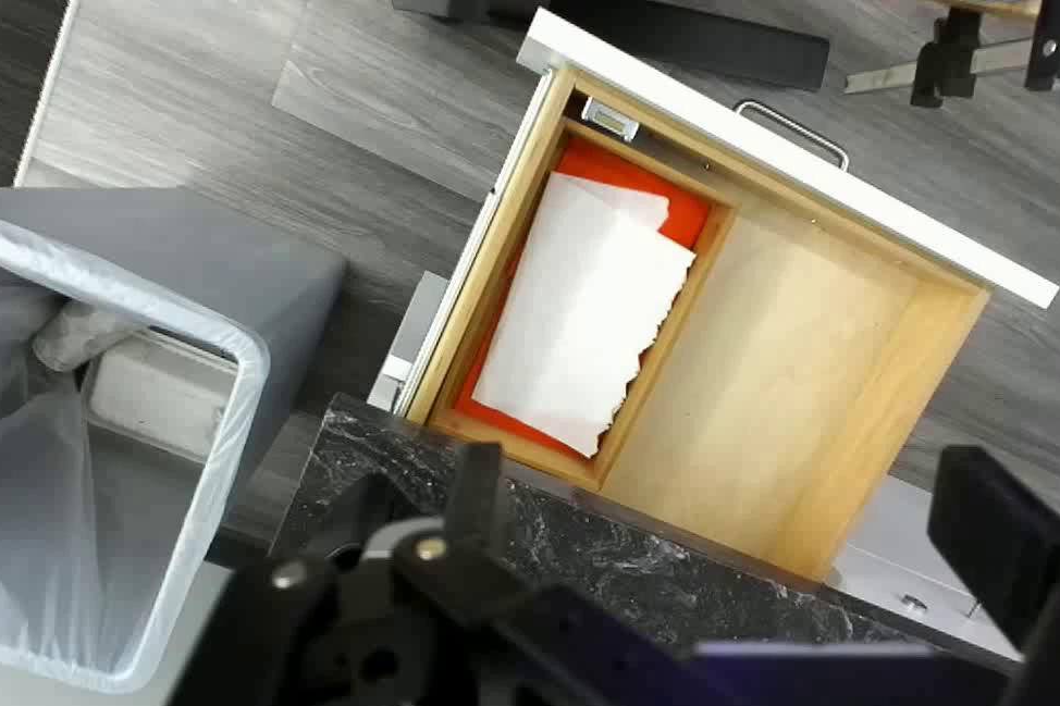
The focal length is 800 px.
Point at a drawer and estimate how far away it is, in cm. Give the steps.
Position in the image: (832, 300)
Endpoints: (480, 216), (903, 441)
Span in the image = sqrt((903 - 480)^2 + (441 - 216)^2) = 479 px
Real span ≈ 39.0 cm
Depth = focal length * real span / span in the image = 800 * 39.0 / 479 = 65.1 cm
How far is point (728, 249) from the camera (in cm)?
68.0
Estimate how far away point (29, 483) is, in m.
0.841
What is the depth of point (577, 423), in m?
0.681
